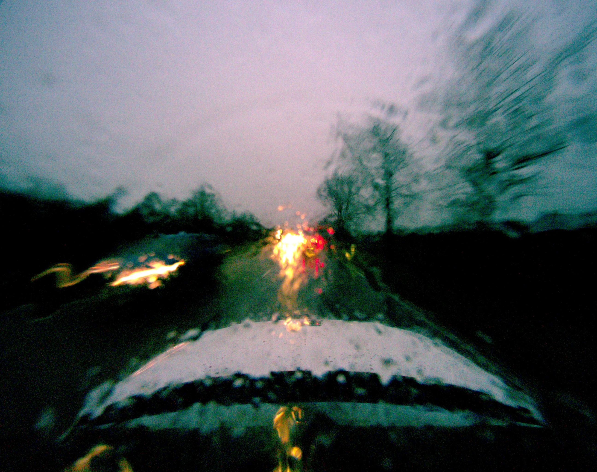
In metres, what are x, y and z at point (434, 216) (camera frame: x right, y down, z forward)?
(6.75, -0.89, 11.45)

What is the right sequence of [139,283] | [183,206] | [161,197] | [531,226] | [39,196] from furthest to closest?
[183,206] > [161,197] > [39,196] > [531,226] > [139,283]

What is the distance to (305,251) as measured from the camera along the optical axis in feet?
61.1

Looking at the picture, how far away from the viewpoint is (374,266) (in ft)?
35.6

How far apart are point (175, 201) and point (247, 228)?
69.4ft

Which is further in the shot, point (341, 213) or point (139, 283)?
point (341, 213)

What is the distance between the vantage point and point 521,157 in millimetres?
6366

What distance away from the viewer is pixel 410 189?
13085 mm

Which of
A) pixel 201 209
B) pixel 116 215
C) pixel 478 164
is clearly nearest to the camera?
pixel 478 164

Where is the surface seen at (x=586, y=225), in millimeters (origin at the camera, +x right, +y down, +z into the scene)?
(6093, -190, 4797)

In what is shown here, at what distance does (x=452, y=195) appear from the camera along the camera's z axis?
31.0ft

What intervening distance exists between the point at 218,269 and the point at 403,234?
1291cm

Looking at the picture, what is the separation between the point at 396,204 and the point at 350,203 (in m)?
14.2

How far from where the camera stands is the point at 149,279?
533 cm

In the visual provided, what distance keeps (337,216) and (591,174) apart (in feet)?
99.4

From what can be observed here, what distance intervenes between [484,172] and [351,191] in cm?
1925

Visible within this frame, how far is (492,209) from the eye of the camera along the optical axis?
843cm

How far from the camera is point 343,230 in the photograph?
30385 millimetres

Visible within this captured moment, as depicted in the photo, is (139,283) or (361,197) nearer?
(139,283)

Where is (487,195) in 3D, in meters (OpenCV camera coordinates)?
(6.94, -1.46, 8.37)

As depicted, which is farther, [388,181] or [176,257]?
[388,181]

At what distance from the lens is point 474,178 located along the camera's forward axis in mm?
9222

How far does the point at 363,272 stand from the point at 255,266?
5372 millimetres
